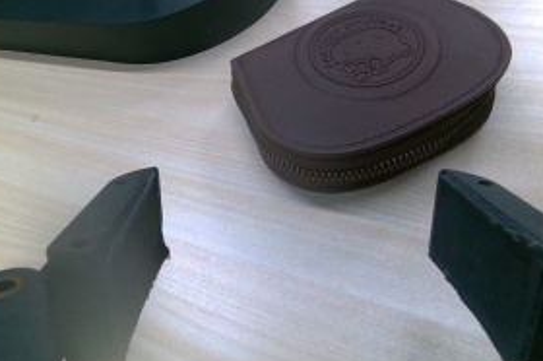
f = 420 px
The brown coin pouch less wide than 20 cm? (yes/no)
yes
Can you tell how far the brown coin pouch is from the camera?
16.2 cm
